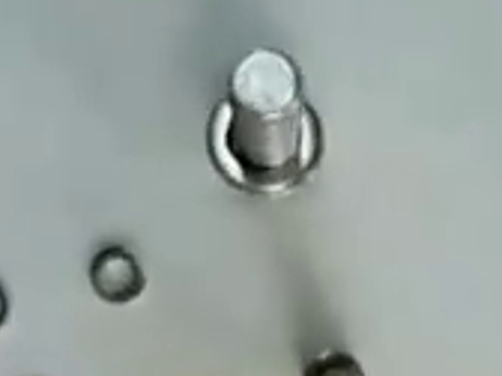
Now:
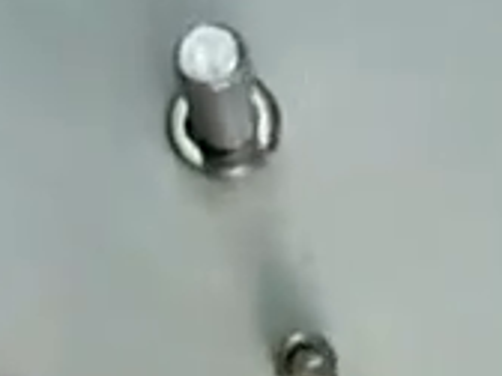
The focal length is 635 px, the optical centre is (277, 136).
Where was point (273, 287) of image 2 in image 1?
[308, 304]
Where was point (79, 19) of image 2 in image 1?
[117, 16]
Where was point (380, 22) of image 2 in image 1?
[424, 38]
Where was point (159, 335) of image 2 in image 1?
[189, 345]
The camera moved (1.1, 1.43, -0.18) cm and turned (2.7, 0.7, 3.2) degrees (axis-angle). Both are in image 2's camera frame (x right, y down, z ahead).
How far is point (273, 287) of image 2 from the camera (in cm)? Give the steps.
Same point in image 1: (308, 304)
Lens distortion: small
Without the rotation = (308, 304) rotated by (-2.7, -0.7, -3.2) degrees = (311, 335)
Parallax in y = 335 - 287 = 48 px
Pixels from centre = 335 - 136 = 199 px
Depth = (focal length * move down - pixels from centre * move ahead) / parallax = (635 * 1.43 - 199 * (-0.18)) / 48 = (908.05 - (-35.82)) / 48 = 943.87 / 48 = 19.7 cm
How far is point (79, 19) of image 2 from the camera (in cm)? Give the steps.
Same point in image 1: (117, 16)
Lens distortion: too large to triangulate
Depth by eye ~ 22.9 cm
